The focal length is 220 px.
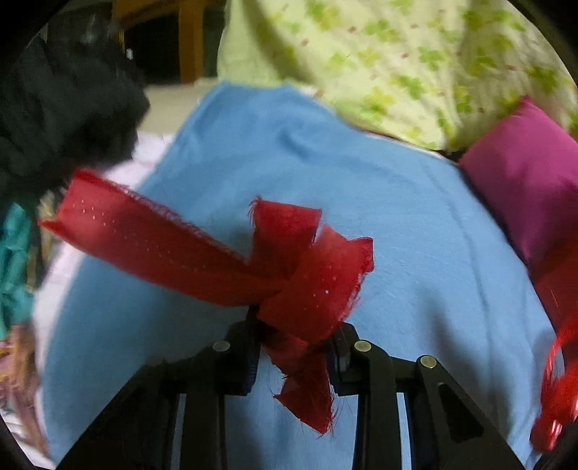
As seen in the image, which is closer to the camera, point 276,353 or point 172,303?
point 276,353

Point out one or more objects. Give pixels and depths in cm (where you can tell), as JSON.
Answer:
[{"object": "blue cloth", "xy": [397, 216], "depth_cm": 27.8}, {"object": "magenta pillow", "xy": [523, 173]}, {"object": "frayed red ribbon", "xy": [296, 274], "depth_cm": 9.7}, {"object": "green floral quilt", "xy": [397, 54]}]

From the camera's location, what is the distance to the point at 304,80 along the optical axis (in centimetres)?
53.4

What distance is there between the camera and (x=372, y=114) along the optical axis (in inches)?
20.64

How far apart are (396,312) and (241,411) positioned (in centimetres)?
16.7

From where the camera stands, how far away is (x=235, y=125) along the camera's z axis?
1.195 ft

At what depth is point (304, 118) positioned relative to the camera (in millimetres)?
388

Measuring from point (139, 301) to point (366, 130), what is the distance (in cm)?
60.1

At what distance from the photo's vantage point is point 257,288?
91mm

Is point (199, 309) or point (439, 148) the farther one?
point (439, 148)

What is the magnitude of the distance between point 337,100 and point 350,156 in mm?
297

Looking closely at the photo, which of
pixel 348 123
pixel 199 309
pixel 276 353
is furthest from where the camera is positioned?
pixel 348 123

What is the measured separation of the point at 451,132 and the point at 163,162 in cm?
82.6

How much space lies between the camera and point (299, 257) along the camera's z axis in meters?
0.106

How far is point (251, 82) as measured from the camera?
635 millimetres

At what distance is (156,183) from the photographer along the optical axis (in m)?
0.292

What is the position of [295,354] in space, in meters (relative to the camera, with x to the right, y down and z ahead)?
(0.004, 0.051, 0.096)

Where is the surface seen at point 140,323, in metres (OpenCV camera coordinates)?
(-0.142, 0.074, 0.169)
